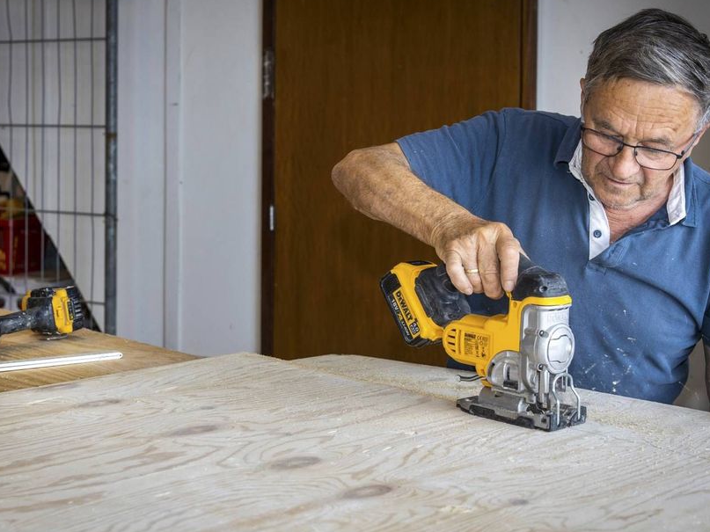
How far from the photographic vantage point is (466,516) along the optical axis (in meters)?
1.10

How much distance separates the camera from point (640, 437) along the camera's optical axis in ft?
4.78

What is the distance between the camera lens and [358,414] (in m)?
1.56

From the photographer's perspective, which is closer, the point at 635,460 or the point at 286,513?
the point at 286,513

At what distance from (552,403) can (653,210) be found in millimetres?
713

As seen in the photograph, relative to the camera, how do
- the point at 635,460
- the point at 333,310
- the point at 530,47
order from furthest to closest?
the point at 333,310, the point at 530,47, the point at 635,460

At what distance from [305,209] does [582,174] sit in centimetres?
218

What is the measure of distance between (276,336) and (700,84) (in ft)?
9.14

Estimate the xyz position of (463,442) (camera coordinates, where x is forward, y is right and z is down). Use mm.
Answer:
(1414, 175, 285)

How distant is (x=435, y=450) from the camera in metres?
1.37

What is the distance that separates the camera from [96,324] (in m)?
4.70

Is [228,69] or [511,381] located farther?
[228,69]

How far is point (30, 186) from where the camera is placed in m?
4.78

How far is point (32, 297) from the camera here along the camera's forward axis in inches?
87.4

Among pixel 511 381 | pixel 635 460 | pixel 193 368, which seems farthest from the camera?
pixel 193 368

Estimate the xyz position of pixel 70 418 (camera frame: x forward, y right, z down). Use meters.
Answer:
(1.52, -0.49, 0.26)

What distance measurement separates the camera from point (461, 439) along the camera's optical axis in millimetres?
1433

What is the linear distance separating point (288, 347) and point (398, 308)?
96.5 inches

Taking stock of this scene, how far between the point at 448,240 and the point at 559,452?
488 millimetres

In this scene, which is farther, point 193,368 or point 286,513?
point 193,368

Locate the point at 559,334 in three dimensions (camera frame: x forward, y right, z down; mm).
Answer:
(1468, 345, 115)

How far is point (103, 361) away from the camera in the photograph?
202 cm

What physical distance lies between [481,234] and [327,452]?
508 millimetres
